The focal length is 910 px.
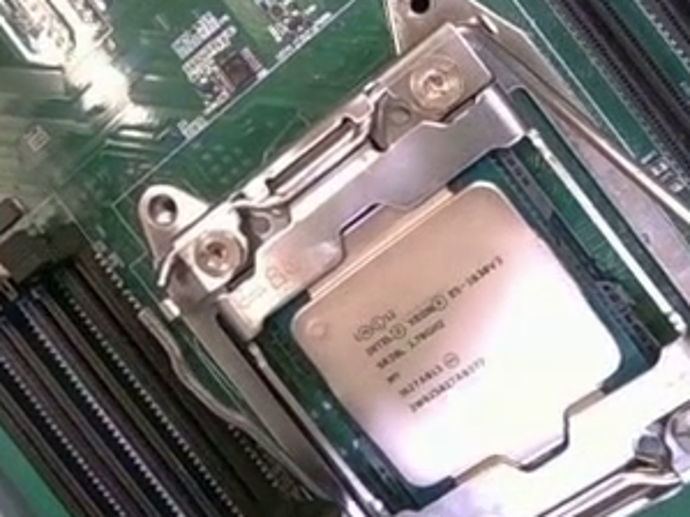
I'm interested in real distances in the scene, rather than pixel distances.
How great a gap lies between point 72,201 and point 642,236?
0.100 meters

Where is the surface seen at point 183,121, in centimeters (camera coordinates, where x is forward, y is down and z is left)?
(16.2, -2.5, 2.9)

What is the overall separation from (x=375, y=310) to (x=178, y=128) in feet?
0.157

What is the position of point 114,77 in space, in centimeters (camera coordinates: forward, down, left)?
(16.2, -3.3, 4.2)

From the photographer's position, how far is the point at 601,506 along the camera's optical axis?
15.9 centimetres

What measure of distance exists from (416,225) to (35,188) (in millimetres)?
72

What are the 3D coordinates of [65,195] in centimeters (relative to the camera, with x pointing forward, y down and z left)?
(16.7, -1.2, 5.3)

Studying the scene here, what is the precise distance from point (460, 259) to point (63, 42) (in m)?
0.081

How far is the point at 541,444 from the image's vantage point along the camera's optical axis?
0.513 feet

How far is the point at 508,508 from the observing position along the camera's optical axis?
0.159m

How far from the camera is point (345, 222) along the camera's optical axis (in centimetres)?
15.3

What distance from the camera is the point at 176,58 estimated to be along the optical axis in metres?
0.160

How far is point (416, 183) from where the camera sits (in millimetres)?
151

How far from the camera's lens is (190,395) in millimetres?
169

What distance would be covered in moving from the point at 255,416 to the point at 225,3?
0.075 m

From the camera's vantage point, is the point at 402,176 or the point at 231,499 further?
the point at 231,499

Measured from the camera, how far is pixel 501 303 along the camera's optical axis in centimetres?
15.2

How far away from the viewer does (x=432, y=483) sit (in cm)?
16.0
